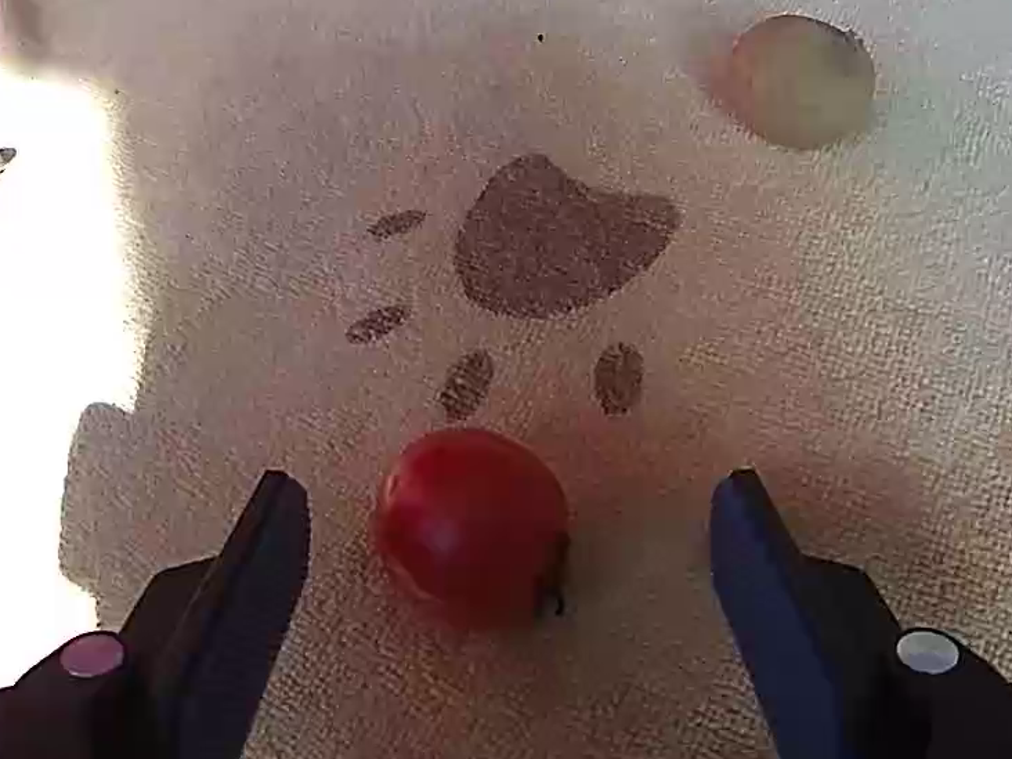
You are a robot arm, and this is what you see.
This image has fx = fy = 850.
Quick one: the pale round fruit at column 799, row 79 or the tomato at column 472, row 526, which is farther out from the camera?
the pale round fruit
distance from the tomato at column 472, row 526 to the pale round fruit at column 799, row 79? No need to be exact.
10 cm
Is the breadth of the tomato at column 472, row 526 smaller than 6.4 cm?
yes
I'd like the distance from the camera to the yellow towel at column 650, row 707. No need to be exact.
11 cm
